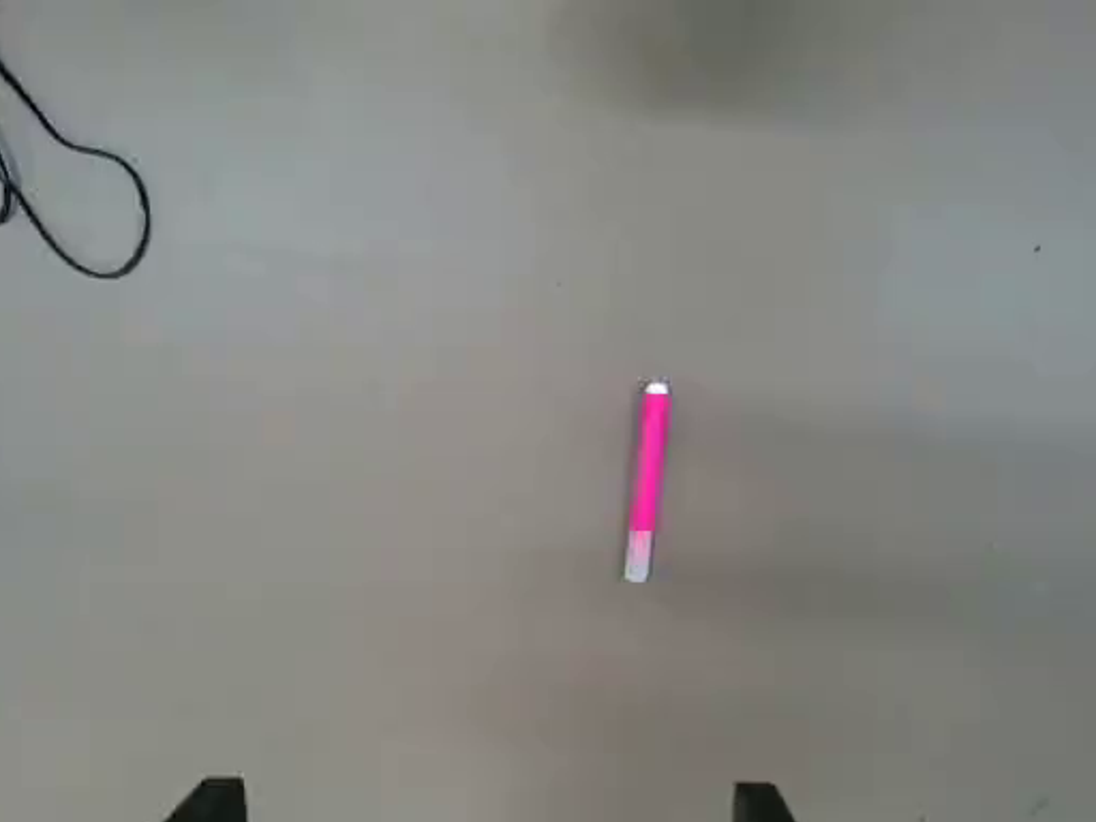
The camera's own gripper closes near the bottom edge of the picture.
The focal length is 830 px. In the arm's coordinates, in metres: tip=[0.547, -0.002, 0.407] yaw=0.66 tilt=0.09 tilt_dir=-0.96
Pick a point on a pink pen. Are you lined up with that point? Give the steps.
Pink pen: at (647, 482)
Spot straight below the gripper: (539, 470)
Error right in the image ≈ 0.071 m
Error up in the image ≈ -0.006 m
Image right, in the arm's axes = (cos(yaw), sin(yaw)) = (cos(0.66), sin(0.66)) = (0.790, 0.613)
Image up, in the arm's axes = (-sin(yaw), cos(yaw)) = (-0.613, 0.790)
Move = error right · image right + error up · image up = 0.071 · (0.790, 0.613) + (-0.006) · (-0.613, 0.790) = (0.060, 0.039) m
Target = tip + move = (0.547, -0.002) + (0.060, 0.039) = (0.607, 0.037) m
Distance to move = √(0.060² + 0.039²) = 0.072 m
Lined up (within 0.02 m)? 0.072 ≥ 0.02, so no
